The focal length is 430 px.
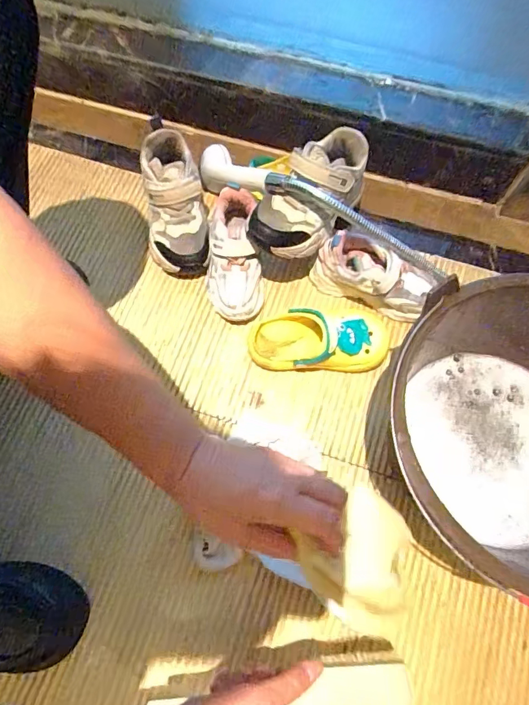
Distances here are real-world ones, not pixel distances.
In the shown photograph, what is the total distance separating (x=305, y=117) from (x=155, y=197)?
254mm

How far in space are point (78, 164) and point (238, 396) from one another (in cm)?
46.1

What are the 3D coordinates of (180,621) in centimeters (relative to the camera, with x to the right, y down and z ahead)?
(-9.4, 29.8, 47.3)

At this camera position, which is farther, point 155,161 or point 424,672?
point 155,161

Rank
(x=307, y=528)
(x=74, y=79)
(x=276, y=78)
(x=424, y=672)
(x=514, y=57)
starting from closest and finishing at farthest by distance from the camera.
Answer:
(x=307, y=528), (x=424, y=672), (x=514, y=57), (x=276, y=78), (x=74, y=79)

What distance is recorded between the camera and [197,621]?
1.549ft

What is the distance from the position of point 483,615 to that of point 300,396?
0.312m

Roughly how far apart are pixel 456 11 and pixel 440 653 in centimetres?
69.0

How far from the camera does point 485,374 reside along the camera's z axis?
496 mm

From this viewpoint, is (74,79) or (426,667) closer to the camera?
(426,667)

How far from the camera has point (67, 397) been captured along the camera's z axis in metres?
0.285

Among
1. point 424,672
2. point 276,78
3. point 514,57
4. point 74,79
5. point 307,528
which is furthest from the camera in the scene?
point 74,79

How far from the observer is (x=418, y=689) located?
0.448 m

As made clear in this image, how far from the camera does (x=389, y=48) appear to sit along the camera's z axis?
54.4 centimetres

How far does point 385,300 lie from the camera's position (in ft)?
1.788

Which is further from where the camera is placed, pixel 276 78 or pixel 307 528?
pixel 276 78

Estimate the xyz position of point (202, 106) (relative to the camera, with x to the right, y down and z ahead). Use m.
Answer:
(-0.096, -0.384, 0.664)

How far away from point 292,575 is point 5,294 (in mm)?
401

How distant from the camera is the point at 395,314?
57.5 cm

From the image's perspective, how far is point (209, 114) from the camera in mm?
678

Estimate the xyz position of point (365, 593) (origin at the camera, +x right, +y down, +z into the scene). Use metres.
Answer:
(0.078, 0.185, 0.328)

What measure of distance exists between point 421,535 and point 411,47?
1.937ft

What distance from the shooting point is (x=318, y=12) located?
526 mm
